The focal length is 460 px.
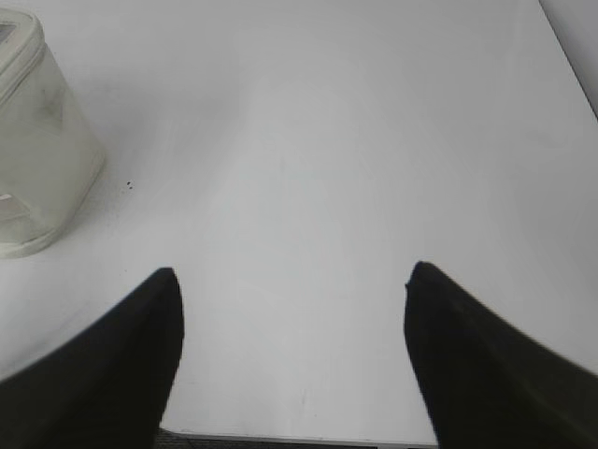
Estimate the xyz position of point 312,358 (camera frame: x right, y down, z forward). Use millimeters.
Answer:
(8, 110, 336)

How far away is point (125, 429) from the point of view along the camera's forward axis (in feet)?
0.276

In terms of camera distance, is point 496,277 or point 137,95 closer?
point 496,277

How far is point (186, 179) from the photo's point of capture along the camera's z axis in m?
0.439

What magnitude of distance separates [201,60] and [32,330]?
0.348 meters

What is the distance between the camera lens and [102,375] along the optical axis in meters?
0.074

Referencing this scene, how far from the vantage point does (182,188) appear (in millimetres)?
432

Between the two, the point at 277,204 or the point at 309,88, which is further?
the point at 309,88

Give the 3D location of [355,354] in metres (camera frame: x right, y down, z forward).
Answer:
(0.040, 0.108, 0.337)

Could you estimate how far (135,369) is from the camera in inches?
3.51

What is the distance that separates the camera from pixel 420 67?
54.6 centimetres

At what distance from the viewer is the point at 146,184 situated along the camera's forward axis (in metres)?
0.435

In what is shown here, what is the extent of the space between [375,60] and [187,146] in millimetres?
251

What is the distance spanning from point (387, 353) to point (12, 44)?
1.101 feet

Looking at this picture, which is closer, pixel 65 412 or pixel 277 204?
pixel 65 412

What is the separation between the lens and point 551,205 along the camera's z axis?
1.381ft

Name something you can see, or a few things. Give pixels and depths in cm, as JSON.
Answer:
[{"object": "bag", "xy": [42, 159], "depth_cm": 35.2}]

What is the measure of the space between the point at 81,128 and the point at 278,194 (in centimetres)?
18.1
